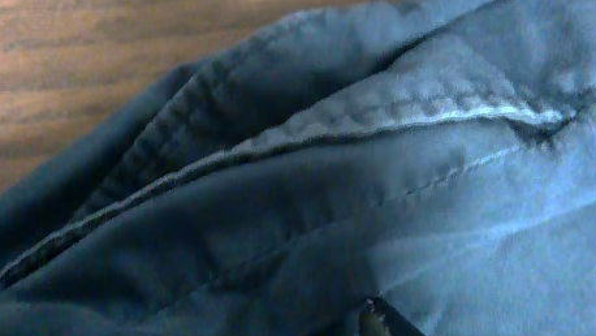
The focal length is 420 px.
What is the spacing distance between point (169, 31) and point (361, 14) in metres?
0.060

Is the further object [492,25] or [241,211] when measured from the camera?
[492,25]

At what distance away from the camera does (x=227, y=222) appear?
0.106 metres

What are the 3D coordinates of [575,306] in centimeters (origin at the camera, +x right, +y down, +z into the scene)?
(8.2, 4.1, 12.7)

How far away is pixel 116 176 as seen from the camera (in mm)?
115

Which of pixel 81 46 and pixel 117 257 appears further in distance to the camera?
pixel 81 46

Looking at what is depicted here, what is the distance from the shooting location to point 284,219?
0.109 metres

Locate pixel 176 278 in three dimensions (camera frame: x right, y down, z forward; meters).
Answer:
(-0.030, 0.027, 0.103)

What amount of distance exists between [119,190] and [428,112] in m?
0.087

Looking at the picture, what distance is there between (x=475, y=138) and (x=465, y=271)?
3.8 cm

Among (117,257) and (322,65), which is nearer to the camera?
(117,257)

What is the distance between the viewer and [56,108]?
0.126 metres

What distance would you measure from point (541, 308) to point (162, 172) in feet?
0.382

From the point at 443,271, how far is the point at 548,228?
0.120ft

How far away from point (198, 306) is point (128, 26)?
0.290 ft

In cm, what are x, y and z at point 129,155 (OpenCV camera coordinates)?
(-4.7, -0.3, 11.6)

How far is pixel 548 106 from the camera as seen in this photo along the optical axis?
12.4 cm

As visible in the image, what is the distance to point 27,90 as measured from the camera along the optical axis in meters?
0.125

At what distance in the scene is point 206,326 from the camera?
103mm

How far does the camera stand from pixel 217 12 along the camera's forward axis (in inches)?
5.37

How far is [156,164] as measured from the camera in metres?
0.115
